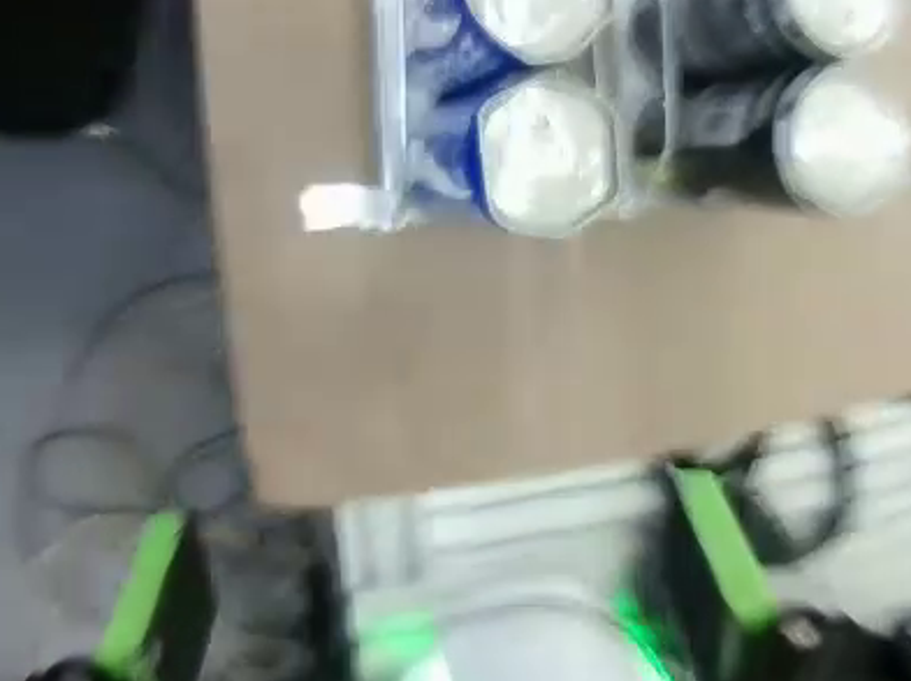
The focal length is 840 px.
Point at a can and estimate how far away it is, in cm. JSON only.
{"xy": [518, 154], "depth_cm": 25.1}
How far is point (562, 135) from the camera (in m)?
0.253
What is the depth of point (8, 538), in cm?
126.4
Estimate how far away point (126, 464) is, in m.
1.286
